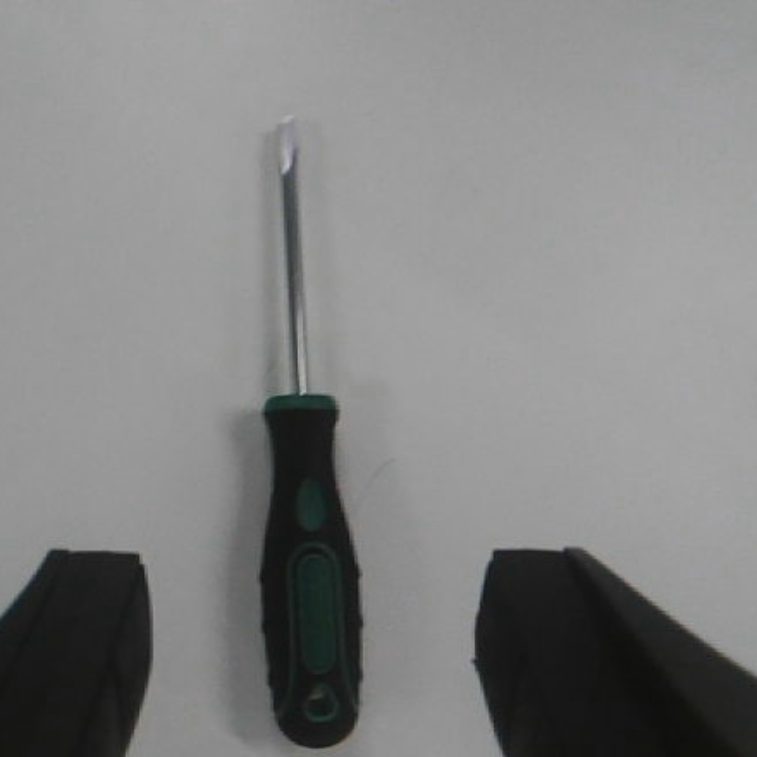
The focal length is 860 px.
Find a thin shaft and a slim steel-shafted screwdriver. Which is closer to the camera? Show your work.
Thin shaft: at (289, 145), depth ≈ 31.2 cm
Slim steel-shafted screwdriver: at (308, 568), depth ≈ 26.0 cm
Compare the depths: 26.0 < 31.2
Answer: slim steel-shafted screwdriver
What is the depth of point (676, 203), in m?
0.33
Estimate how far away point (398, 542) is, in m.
0.30
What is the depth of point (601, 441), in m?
0.31
